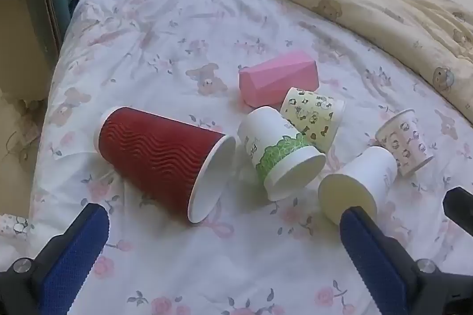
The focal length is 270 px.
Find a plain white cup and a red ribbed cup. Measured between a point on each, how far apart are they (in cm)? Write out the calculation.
Plain white cup: pixel (363, 183), depth ≈ 22.5 cm
Red ribbed cup: pixel (171, 159), depth ≈ 21.6 cm
Offset across the image ≈ 17.3 cm
Depth offset = 22.5 − 21.6 = 0.9 cm
Distance = √(offset across the image² + depth offset²) = √(17.3² + 0.9²) = 17.3 cm
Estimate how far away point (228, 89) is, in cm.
38.1
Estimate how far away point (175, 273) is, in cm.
21.5
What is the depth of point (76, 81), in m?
0.338
